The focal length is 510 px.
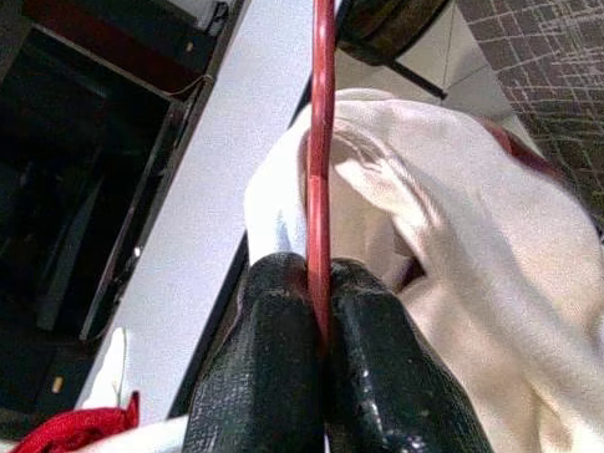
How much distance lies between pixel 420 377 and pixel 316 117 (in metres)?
0.05

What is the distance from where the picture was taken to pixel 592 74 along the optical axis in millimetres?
336

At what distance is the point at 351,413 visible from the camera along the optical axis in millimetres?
61

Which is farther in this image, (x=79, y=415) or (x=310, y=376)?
(x=79, y=415)

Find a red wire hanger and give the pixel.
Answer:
[320,123]

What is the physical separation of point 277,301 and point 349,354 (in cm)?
1.3

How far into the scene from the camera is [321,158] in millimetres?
90

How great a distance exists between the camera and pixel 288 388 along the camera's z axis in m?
0.06

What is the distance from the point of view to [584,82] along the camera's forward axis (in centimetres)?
34.8

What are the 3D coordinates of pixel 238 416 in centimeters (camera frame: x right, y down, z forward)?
(-0.7, 2.2, 5.7)

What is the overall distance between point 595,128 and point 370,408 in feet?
1.28

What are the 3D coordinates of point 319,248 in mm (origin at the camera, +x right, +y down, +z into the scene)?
(3, 4, 83)

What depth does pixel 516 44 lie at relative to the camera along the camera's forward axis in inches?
14.36

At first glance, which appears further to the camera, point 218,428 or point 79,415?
point 79,415

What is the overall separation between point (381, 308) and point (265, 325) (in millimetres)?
17

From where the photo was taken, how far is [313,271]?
82 millimetres

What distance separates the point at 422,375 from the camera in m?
0.06
